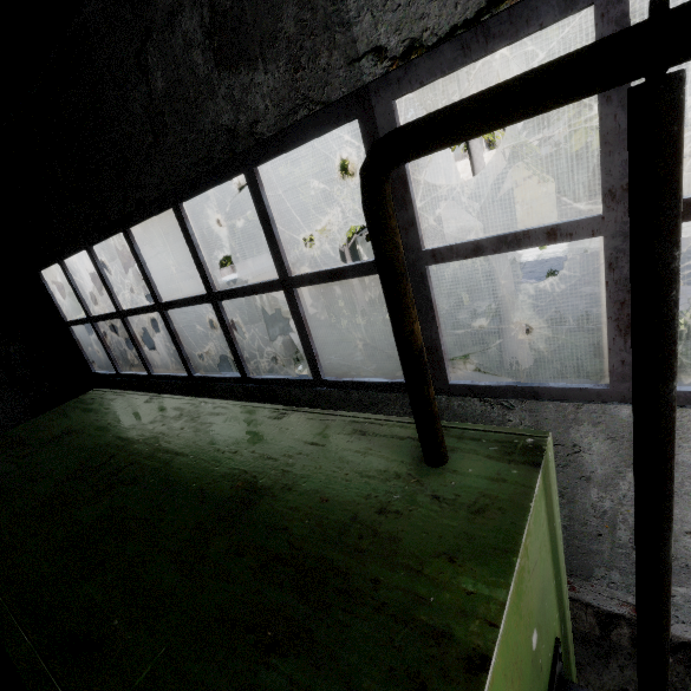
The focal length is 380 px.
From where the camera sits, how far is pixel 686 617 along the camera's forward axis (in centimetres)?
303

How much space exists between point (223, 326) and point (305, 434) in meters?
2.68

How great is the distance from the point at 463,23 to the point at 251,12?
65.9 inches

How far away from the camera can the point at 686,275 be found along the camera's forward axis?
37.5ft

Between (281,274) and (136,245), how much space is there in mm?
2662

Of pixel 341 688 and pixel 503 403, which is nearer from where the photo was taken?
pixel 341 688

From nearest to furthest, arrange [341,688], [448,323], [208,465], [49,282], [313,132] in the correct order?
[341,688]
[208,465]
[313,132]
[49,282]
[448,323]

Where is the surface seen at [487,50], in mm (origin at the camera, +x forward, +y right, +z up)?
(2288, 832, 1733)

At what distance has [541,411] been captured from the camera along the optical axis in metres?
2.98

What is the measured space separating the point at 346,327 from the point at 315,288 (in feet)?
6.90

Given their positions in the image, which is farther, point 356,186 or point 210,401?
point 356,186

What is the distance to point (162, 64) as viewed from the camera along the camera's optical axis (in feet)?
11.7

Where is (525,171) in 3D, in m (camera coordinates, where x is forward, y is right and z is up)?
(20.40, 9.47, 9.14)

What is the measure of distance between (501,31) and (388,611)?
297cm

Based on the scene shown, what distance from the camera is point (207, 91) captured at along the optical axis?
3429 millimetres

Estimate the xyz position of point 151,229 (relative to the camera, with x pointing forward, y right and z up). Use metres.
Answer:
(16.82, -8.62, 5.11)

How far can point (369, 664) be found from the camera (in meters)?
1.19

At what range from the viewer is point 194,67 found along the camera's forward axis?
3.40m

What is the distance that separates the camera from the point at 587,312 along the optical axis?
33.0ft

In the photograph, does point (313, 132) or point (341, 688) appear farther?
point (313, 132)

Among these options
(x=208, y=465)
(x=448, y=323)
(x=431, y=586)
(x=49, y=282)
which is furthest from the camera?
(x=448, y=323)

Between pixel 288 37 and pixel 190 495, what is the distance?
3294mm

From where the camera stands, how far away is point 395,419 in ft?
8.23
